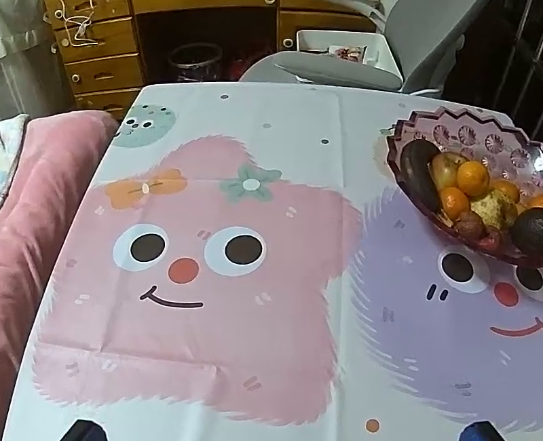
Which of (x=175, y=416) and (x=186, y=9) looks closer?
(x=175, y=416)

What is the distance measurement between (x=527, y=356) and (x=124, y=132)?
24.99 inches

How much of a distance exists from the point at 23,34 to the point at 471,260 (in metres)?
1.633

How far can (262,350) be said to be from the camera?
0.387 metres

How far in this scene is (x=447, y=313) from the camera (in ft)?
1.346

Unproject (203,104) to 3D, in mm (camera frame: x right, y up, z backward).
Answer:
(-111, 196, -671)

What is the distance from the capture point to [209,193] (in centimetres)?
53.0

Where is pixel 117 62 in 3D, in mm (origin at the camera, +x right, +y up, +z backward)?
(-574, 626, -1450)

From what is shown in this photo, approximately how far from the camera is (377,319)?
0.408 m

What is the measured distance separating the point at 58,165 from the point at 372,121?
61.8cm

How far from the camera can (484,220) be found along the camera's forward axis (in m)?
0.434

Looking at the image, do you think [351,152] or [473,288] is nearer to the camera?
[473,288]

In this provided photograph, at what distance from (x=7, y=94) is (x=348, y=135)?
1463 millimetres

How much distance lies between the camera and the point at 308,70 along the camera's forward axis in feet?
2.349

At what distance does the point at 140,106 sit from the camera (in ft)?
2.224

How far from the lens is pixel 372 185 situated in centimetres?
53.7

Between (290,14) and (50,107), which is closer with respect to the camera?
(290,14)
